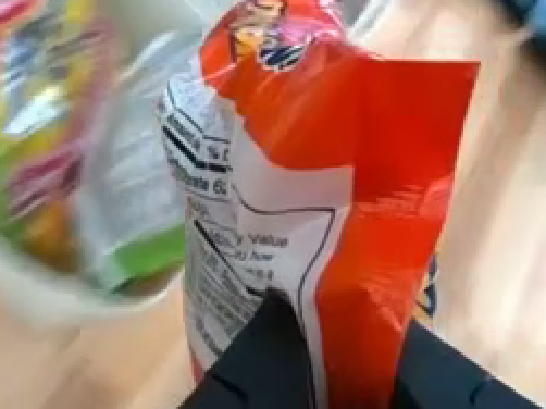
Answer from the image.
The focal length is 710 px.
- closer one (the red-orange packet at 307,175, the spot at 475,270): The red-orange packet at 307,175.
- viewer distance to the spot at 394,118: 8.3 cm.
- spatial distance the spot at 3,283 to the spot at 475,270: 32.0 cm.
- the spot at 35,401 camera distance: 29.0 cm.
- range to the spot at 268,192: 9.2 cm.
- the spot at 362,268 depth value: 8.5 cm.
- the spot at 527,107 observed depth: 59.4 cm.
